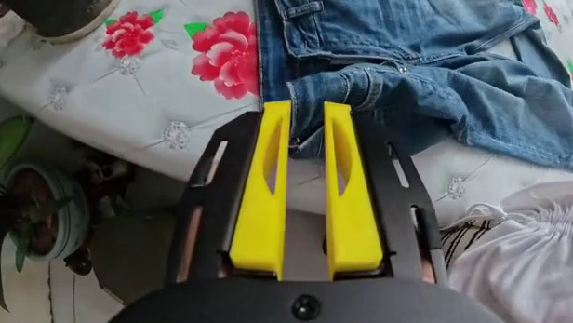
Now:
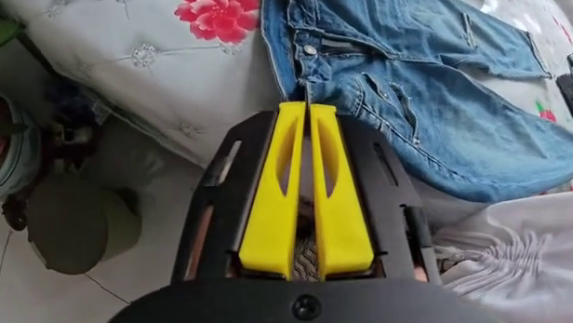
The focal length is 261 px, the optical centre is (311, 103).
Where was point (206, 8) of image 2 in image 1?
[225, 56]
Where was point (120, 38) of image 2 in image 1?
[143, 121]
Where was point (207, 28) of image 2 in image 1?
[234, 82]
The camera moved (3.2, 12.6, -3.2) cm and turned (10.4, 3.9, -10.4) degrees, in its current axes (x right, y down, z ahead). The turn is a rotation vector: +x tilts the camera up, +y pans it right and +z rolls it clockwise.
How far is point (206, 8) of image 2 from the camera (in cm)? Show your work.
Same point in image 1: (225, 56)
Lens distortion: too large to triangulate
Depth ≈ 38.3 cm
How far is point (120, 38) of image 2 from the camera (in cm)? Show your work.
Same point in image 1: (143, 121)
Lens distortion: too large to triangulate
Depth ≈ 31.3 cm
